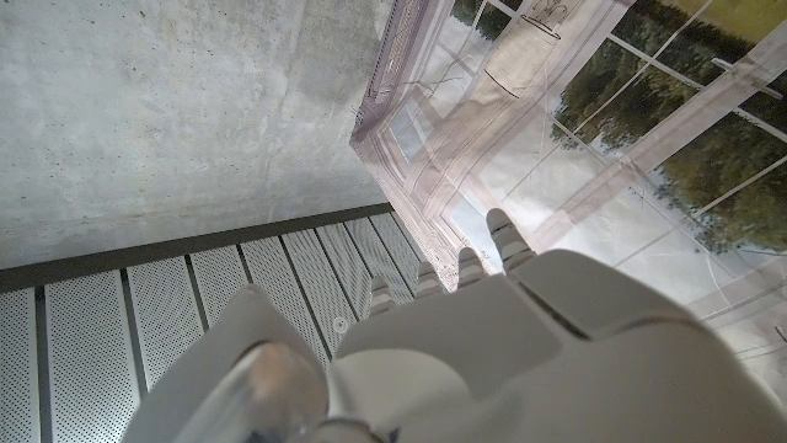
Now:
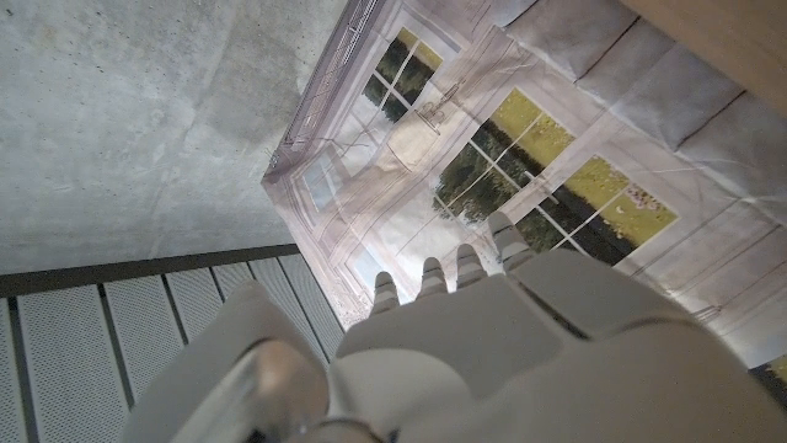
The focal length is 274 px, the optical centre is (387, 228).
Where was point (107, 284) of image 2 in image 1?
[242, 245]
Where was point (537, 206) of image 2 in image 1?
[737, 108]
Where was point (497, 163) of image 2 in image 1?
[657, 57]
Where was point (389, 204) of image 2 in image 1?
[491, 142]
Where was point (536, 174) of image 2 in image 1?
[736, 58]
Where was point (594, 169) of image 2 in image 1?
out of view
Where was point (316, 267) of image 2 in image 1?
[410, 222]
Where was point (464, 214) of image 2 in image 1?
[600, 139]
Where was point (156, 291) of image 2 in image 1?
[276, 249]
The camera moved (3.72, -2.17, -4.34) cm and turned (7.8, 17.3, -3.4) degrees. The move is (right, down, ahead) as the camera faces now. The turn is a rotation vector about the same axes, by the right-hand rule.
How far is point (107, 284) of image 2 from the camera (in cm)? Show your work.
Match in image 1: (242, 245)
Lens distortion: small
Corrected for the turn = (242, 245) rotated by (-7.8, -17.3, 3.4) degrees = (104, 279)
Disparity in y = 279 − 284 = -5 px, too small to triangulate
Depth by eye ≈ 106.9 cm
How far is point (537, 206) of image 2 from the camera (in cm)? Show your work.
Match in image 1: (737, 108)
Lens distortion: small, but non-square pixels can throw off triangulation
Depth by eye ≈ 52.2 cm
